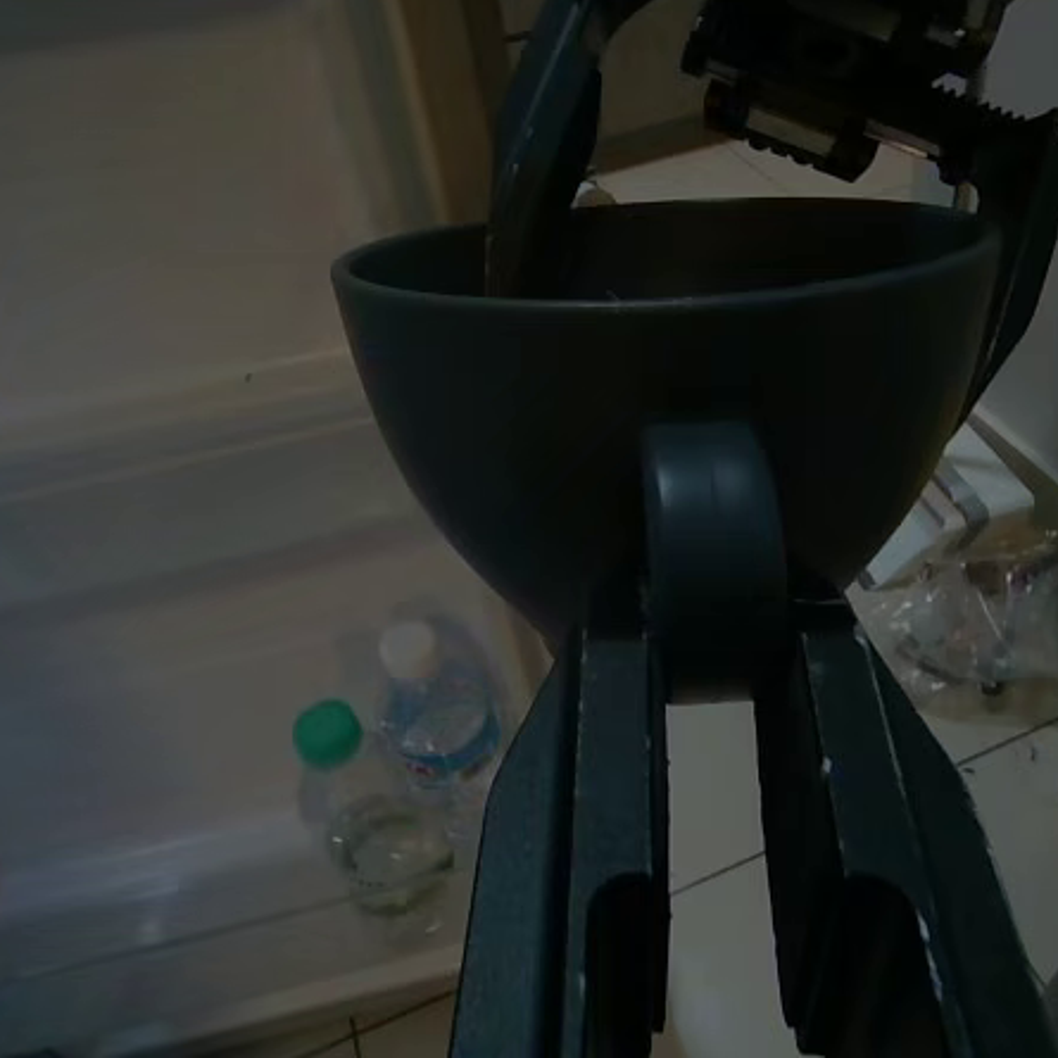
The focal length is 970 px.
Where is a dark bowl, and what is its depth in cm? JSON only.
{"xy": [821, 322], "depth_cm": 10.3}
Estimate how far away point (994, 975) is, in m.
0.062
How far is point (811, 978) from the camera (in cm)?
7.2
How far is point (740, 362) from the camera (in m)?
0.102
